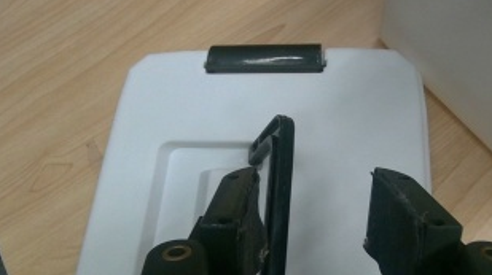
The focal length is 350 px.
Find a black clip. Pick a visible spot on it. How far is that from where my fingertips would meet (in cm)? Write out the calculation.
Where the fingertips would meet: pixel (312, 209), depth ≈ 11.4 cm
Black clip: pixel (265, 56), depth ≈ 19.7 cm
Forward = object depth − fingertip depth = 19.7 − 11.4 = 8.3 cm
Right of the fingertips ≈ -2.0 cm
Down from the fingertips ≈ -8.2 cm
Distance = √(forward² + right² + down²) = √(8.3² + (-2.0)² + (-8.2)²) = 11.8 cm
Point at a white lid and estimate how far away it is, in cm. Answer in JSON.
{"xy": [187, 115], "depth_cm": 19.6}
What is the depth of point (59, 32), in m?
0.263
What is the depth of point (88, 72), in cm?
24.8
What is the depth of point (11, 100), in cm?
24.9
